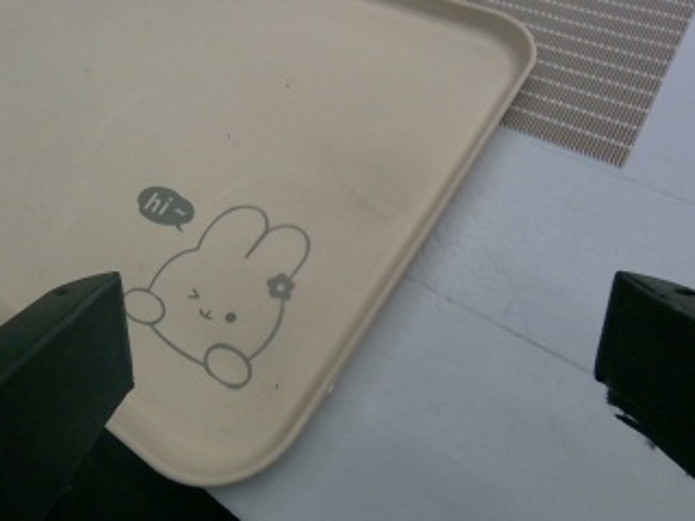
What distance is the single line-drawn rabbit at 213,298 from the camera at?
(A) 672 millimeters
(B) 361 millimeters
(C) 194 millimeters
(C)

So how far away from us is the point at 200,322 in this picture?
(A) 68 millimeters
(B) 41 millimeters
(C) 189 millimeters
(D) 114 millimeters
(C)

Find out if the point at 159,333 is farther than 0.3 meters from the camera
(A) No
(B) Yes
(A)

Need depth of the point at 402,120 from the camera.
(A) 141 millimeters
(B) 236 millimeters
(B)

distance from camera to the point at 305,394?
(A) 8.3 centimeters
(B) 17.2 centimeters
(B)

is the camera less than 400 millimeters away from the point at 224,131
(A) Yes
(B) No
(A)

